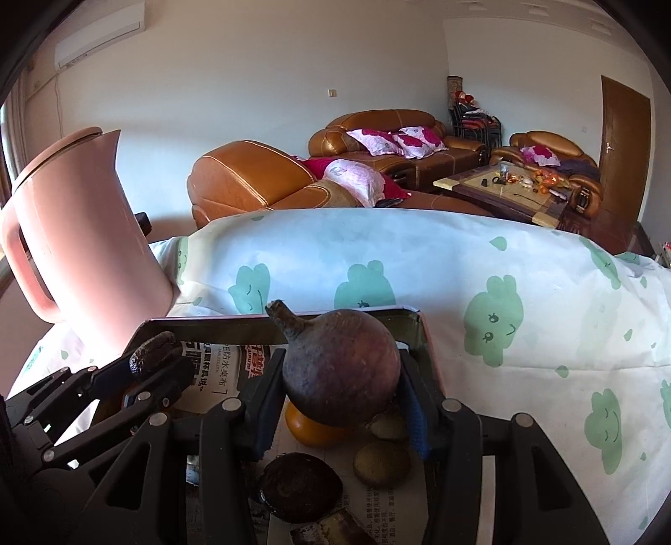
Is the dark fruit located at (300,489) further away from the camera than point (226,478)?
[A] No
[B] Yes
B
